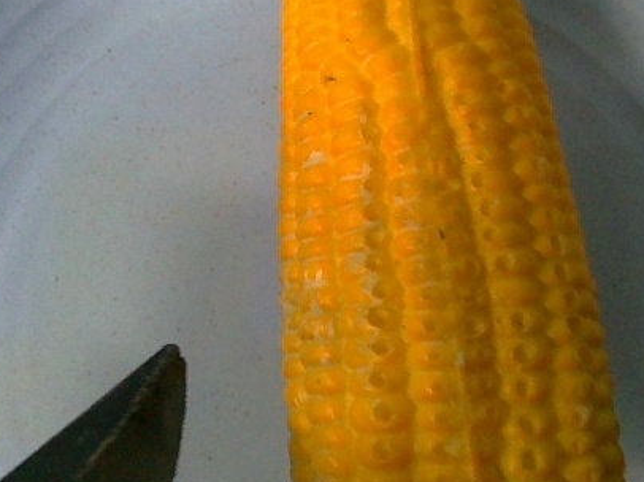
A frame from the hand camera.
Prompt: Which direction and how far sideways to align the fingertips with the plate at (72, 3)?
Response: left: 6.9 centimetres

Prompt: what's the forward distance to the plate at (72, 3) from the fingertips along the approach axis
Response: 5.8 centimetres

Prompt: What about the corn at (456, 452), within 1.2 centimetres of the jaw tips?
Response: no

